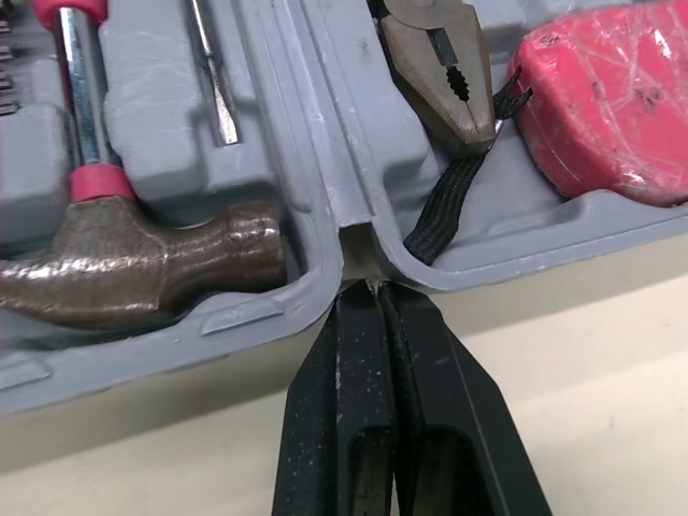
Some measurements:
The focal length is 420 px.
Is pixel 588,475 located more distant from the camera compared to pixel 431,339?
Yep.

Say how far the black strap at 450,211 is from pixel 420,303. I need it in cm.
2.6 cm.

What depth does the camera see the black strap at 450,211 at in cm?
9.9 cm.

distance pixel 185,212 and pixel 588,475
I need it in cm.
11.3 cm.

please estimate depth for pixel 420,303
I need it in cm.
8.7 cm.

